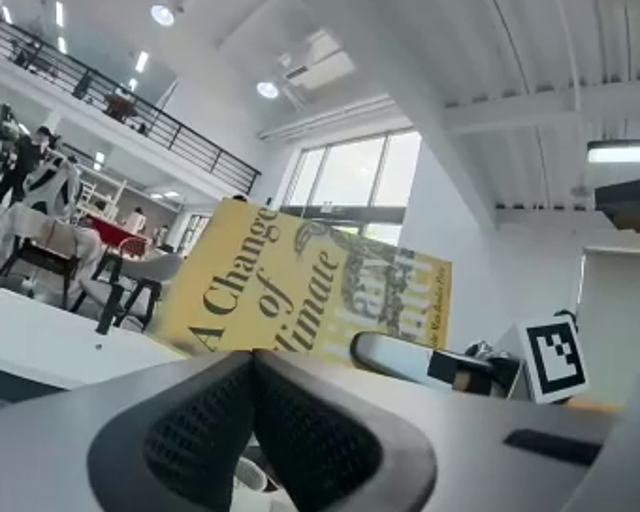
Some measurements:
pixel (206,162) minus pixel (128,12) depth: 2.87 metres
pixel (247,19) distance from viewpoint: 4.33 metres
pixel (66,64) distance to camera: 3.51 metres
true distance pixel (311,104) to pixel (128,12): 4.74 metres
measured depth of pixel (183,14): 4.29 metres
